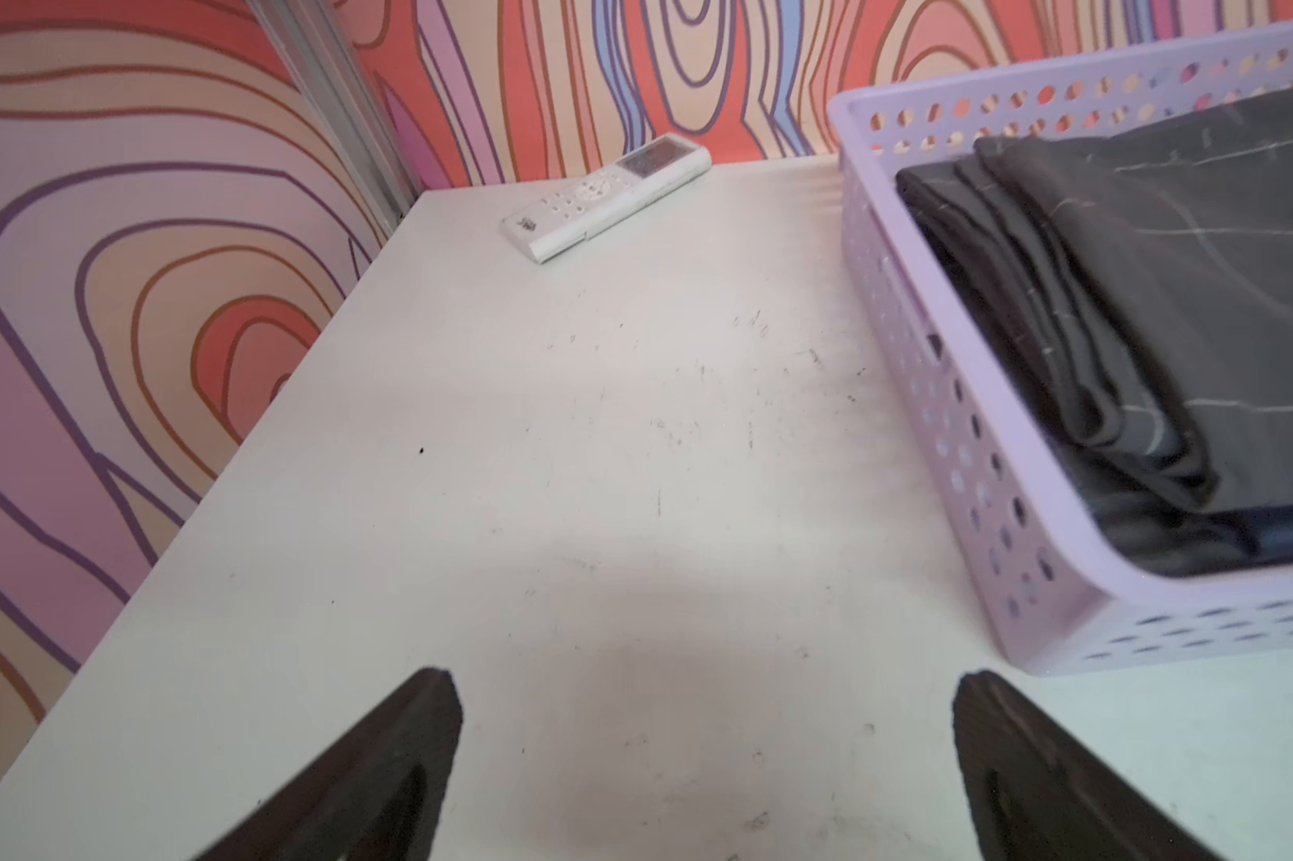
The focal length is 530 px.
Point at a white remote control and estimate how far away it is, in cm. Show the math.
Pixel: (607, 195)
Edges: (513, 246), (703, 147)
Size in pixels = sqrt((703 - 513)^2 + (246 - 147)^2) = 214 px
Physical size ≈ 15.7 cm
Depth = focal length * physical size / size in pixels = 530 * 15.7 / 214 = 38.9 cm
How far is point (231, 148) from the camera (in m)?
0.33
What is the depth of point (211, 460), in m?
0.31
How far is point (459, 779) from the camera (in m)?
0.17
